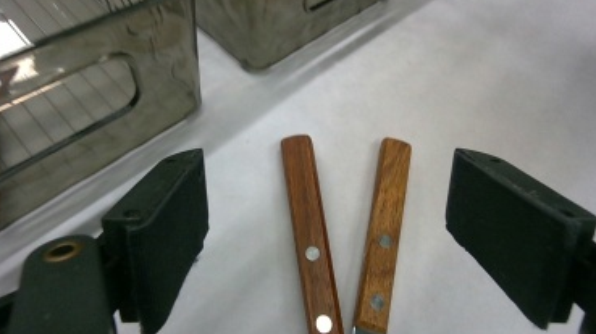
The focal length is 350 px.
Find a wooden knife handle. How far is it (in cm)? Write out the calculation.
Pixel: (314, 258)
Edge pixels: (294, 241), (327, 235)
Size in the image = √((327 - 294)² + (241 - 235)²) = 34 px
Physical size ≈ 1.5 cm
Depth = focal length · physical size / size in the image = 350 · 1.5 / 34 = 15.4 cm
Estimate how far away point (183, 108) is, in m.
0.178
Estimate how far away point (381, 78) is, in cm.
23.0
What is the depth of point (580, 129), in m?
0.235
